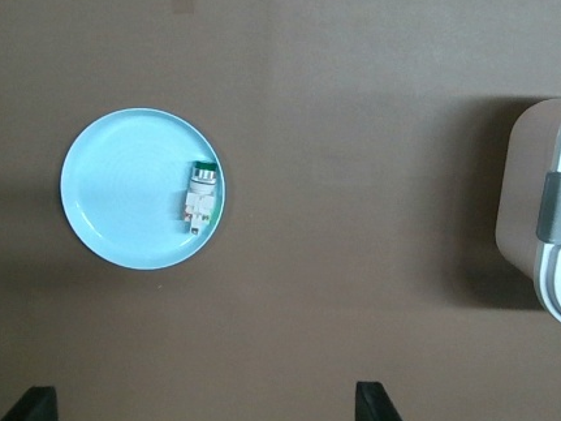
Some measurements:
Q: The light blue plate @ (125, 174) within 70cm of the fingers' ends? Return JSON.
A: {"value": true}
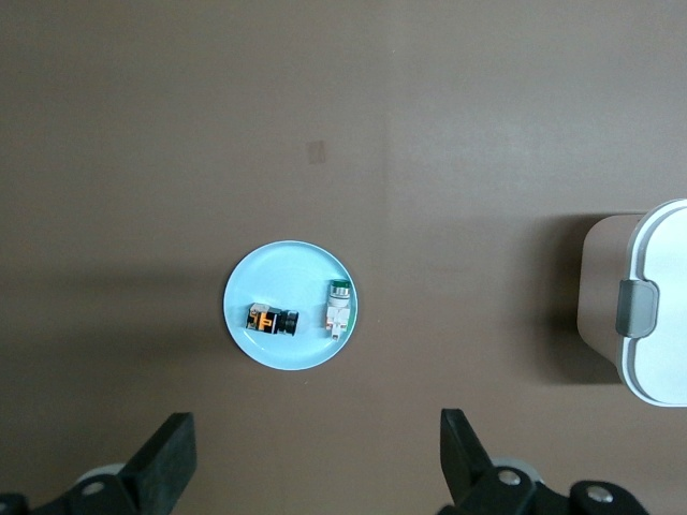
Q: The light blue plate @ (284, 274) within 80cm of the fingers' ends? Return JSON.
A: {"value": true}
